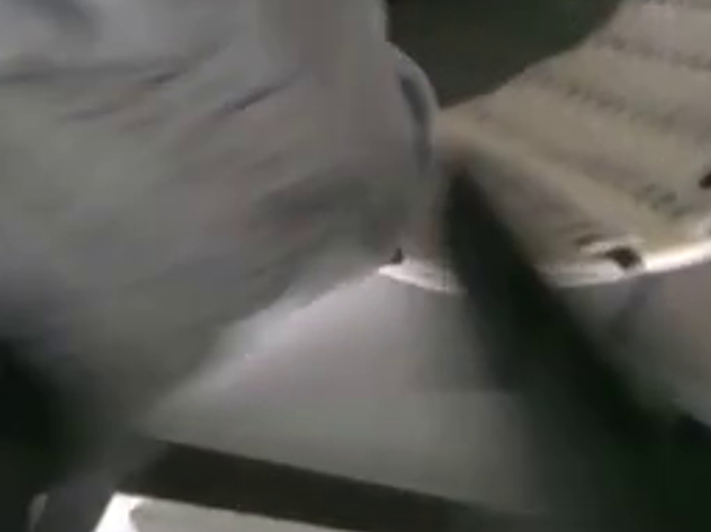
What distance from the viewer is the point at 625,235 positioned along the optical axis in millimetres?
293

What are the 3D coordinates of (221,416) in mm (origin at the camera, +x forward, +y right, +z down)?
(831, -125, 137)

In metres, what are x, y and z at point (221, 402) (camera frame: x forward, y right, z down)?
(0.816, -0.123, 0.123)

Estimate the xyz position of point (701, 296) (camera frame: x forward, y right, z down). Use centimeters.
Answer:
(101.4, 35.0, 2.8)

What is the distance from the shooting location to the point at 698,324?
101.4cm

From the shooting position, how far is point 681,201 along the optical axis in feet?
1.011

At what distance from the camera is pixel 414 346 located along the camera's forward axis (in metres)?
0.923

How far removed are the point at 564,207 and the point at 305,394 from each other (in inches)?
23.73

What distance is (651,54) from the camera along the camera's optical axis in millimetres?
389

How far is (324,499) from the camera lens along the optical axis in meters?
0.936

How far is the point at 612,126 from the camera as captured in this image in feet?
1.165

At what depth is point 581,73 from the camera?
39.6cm

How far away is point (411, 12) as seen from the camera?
51.2 centimetres
